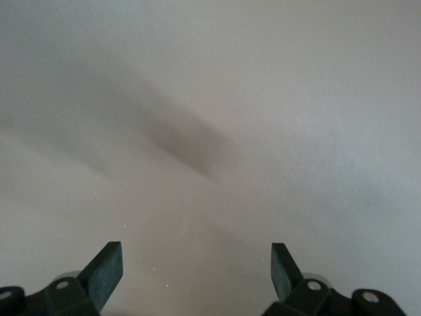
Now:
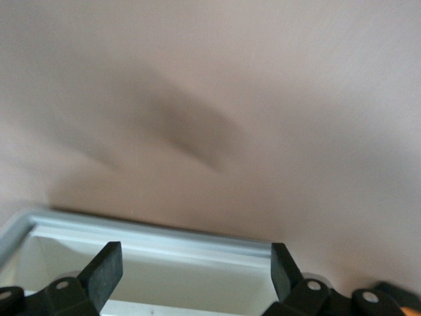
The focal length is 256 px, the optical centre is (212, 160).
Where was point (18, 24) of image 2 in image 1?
[123, 300]
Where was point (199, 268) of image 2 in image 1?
out of view
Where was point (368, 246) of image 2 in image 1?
out of view
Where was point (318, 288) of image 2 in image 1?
on the gripper
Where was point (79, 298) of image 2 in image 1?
on the gripper
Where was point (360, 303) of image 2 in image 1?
on the gripper
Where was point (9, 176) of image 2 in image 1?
out of view
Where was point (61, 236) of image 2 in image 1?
out of view
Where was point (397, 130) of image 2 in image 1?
out of view
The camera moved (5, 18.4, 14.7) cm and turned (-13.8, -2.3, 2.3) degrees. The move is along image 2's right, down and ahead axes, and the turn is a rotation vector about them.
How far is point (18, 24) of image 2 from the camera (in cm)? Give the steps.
Match in image 1: (123, 300)
Lens distortion: small
Corrected for the turn = (123, 300) rotated by (13.8, 2.3, -2.3) degrees = (146, 230)
Shift in y = 230 - 24 = 206 px
Pixels from centre = 230 - 160 = 70 px
Depth = (focal length · move down - pixels from centre · move ahead) / shift = (256 · 18.4 - 70 · 14.7) / 206 = (4710.4 - 1029) / 206 = 3681.4 / 206 = 17.9 cm
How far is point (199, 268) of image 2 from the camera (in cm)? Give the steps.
Match in image 1: out of view, so can't triangulate
Estimated depth ≈ 27.4 cm
